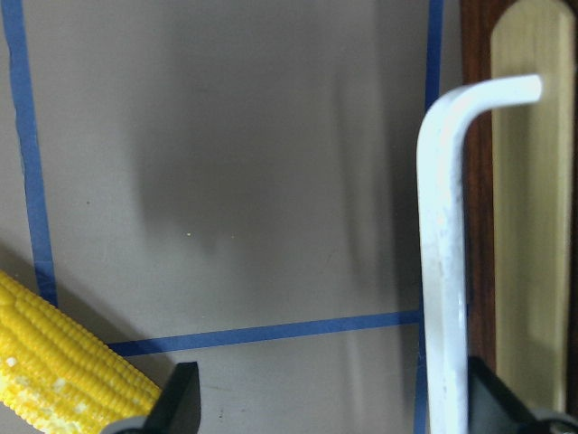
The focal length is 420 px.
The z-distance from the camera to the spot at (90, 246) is 24.8 centimeters.
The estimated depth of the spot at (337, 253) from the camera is 28.1 centimeters.
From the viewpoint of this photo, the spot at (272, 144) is 25.9 centimeters away.
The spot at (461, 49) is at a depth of 27.3 centimeters.
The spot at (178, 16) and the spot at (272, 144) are 8.8 centimeters apart.
